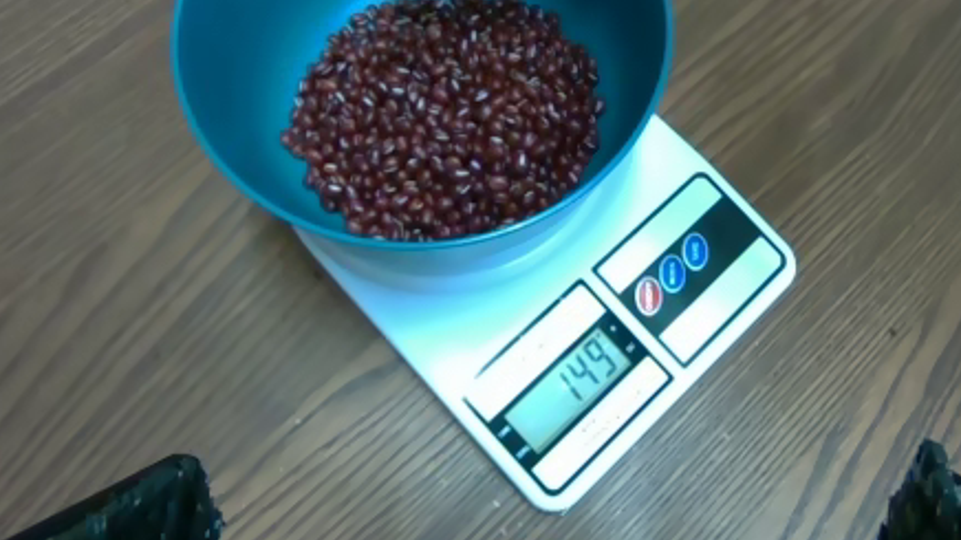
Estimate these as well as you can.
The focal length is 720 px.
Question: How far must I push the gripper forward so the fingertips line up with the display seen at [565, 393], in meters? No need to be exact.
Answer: 0.16 m

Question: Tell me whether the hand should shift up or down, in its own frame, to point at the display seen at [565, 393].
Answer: down

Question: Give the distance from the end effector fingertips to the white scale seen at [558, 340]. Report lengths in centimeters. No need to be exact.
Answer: 20 cm

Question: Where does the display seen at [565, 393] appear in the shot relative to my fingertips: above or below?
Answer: above

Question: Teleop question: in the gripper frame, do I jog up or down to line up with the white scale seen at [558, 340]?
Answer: down

